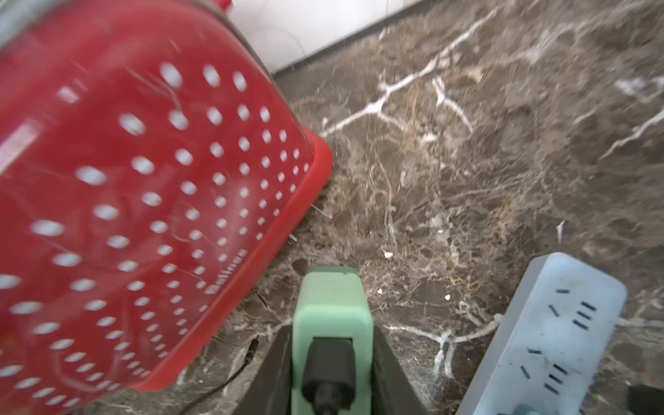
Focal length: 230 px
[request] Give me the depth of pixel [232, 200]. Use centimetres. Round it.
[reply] 15 cm
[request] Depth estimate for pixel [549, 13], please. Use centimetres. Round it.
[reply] 24 cm
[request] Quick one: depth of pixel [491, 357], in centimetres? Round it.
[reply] 17 cm
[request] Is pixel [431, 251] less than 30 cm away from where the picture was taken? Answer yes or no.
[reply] Yes
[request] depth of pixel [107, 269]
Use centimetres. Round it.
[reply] 11 cm
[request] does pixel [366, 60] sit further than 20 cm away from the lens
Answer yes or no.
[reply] Yes
